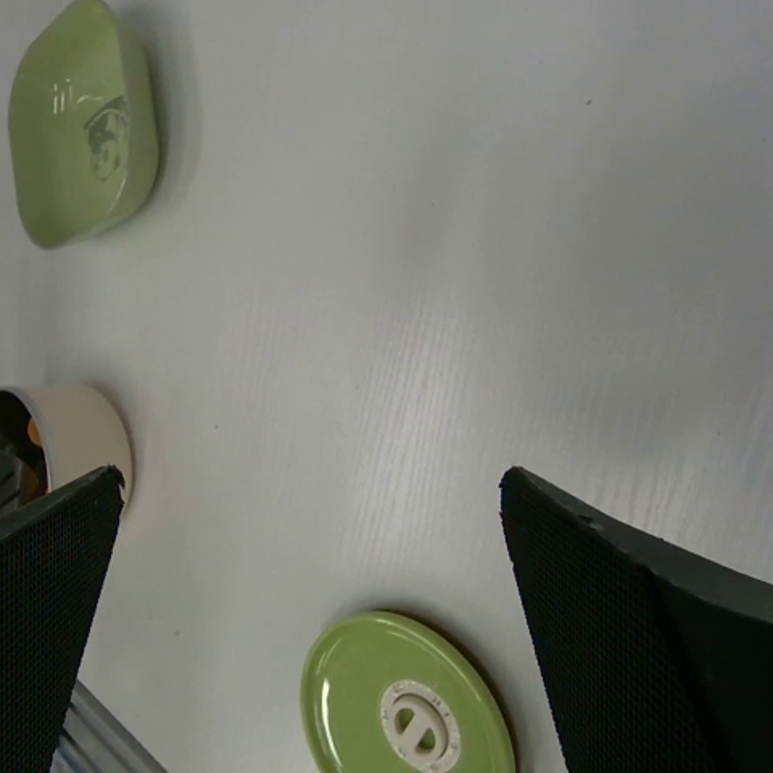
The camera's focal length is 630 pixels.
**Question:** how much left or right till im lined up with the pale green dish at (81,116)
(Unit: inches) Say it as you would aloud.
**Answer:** seven inches left

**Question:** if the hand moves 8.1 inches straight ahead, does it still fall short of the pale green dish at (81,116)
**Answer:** yes

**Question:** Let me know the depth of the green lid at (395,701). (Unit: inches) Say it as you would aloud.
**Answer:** twelve inches

